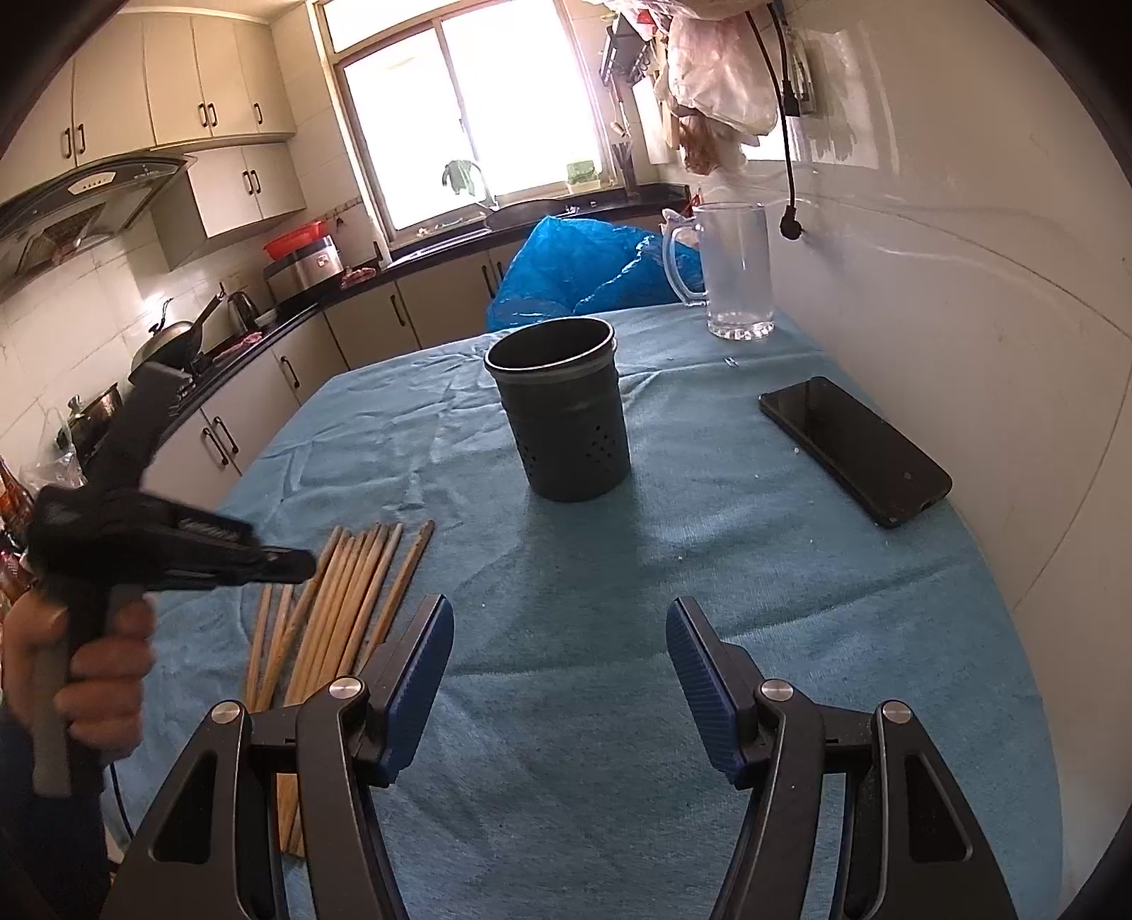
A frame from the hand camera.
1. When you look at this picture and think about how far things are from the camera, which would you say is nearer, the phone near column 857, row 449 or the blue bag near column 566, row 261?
phone
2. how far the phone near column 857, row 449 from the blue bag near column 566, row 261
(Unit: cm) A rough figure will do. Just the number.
68
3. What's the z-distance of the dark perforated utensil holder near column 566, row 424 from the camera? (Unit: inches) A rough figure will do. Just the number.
10
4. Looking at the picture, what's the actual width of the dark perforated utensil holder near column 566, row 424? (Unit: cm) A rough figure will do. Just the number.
7
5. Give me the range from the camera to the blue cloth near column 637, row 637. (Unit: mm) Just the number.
204
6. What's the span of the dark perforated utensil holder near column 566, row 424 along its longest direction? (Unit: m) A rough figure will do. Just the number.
0.13
